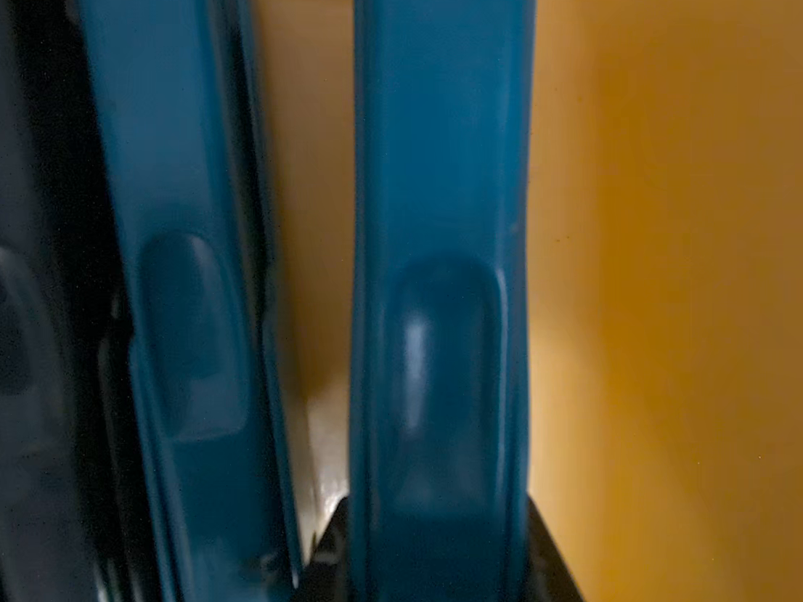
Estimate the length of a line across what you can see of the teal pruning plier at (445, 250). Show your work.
Physical size ≈ 2.2 cm
Endpoints: (356, 249), (525, 251)
Size in the image = √((525 − 356)² + (251 − 249)²) = 169 px
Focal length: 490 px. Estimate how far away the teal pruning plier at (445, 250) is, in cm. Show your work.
Distance from the camera = focal length × physical size / size in the image = 490 × 2.2 / 169 = 6.4 cm
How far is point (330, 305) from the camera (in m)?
0.12
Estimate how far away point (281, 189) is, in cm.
11.4
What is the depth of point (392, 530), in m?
0.07
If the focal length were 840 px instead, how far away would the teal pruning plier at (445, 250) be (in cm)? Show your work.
Distance from the camera = focal length × physical size / size in the image = 840 × 2.2 / 169 = 10.9 cm
